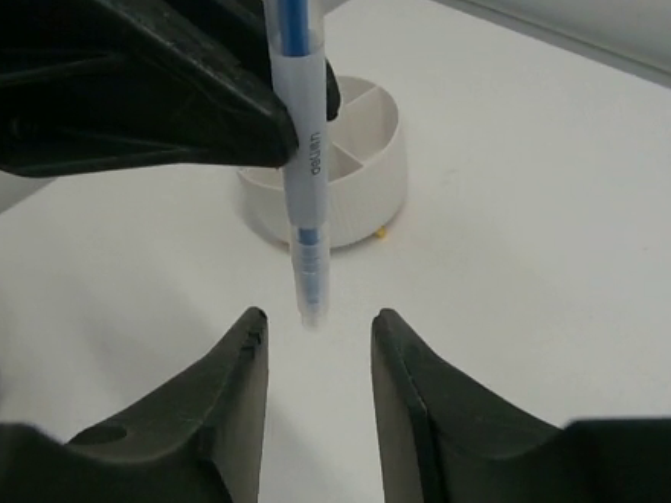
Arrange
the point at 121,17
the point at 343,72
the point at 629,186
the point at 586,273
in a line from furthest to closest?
the point at 343,72 > the point at 629,186 > the point at 586,273 > the point at 121,17

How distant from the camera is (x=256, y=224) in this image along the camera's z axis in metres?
0.575

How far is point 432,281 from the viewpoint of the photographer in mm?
492

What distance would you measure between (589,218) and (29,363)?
496 millimetres

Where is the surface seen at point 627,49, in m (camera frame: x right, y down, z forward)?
(0.333, -0.230, 0.674)

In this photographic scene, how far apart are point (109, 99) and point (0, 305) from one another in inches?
21.24

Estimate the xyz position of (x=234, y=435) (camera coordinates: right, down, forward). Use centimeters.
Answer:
(-1.4, 2.6, 8.4)

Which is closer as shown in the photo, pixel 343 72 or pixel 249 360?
pixel 249 360

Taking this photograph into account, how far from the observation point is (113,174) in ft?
2.228

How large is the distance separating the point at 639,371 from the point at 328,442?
0.716 ft

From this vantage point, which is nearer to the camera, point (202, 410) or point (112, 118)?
point (202, 410)

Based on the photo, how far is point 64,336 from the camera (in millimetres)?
535

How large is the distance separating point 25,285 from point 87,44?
1.792 feet

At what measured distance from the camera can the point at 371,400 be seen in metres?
0.437

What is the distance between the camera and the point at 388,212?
51.8 cm

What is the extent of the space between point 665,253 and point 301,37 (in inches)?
17.74

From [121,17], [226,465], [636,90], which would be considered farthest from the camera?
[636,90]

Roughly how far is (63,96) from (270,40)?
0.058 meters

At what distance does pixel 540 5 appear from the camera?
73.5cm

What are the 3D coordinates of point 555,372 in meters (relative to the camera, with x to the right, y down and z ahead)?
(0.153, 0.084, 0.421)

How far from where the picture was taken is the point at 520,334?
0.446 m

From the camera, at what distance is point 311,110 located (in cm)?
11.0

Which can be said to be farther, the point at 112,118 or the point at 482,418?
the point at 112,118
